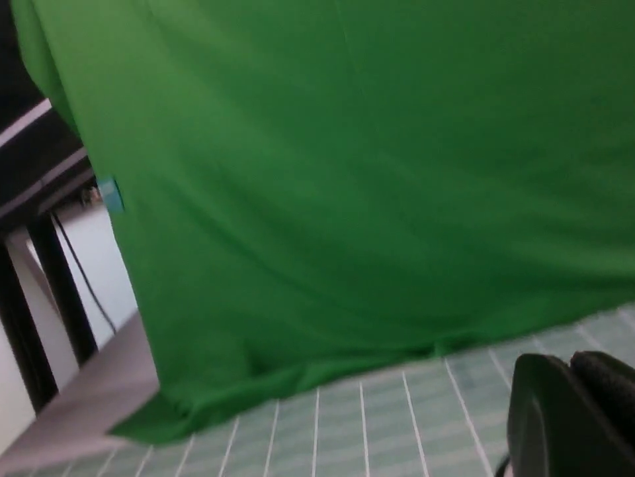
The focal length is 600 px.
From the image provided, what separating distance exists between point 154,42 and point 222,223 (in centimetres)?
19.9

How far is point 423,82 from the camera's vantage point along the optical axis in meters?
0.618

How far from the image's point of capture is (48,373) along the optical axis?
1.247 m

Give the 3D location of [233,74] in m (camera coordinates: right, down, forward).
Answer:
(-0.087, -0.170, 0.627)

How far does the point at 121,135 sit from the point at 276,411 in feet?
1.108

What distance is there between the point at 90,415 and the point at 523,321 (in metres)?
0.543

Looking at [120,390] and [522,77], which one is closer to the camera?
[522,77]

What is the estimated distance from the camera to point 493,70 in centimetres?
61.3

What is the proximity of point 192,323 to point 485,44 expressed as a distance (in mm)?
434

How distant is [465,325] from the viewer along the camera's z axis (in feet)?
2.187

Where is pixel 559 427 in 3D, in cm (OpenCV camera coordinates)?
(3.7, 2.9, 9.0)

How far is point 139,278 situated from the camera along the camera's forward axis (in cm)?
67.3

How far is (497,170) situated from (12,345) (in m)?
1.021

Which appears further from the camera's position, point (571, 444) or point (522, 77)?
point (522, 77)

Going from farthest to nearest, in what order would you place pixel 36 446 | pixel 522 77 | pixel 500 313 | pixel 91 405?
pixel 91 405, pixel 36 446, pixel 500 313, pixel 522 77

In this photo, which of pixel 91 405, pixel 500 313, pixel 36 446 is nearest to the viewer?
pixel 500 313

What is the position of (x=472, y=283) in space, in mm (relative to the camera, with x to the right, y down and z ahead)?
(172, 50, 658)

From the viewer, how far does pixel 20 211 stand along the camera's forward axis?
1124 millimetres

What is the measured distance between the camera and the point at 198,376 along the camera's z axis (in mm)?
686

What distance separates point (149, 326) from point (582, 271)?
0.484 m

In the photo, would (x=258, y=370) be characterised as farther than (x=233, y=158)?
Yes

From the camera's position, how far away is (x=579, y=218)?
64.1 centimetres

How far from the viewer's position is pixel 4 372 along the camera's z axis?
48.26 inches
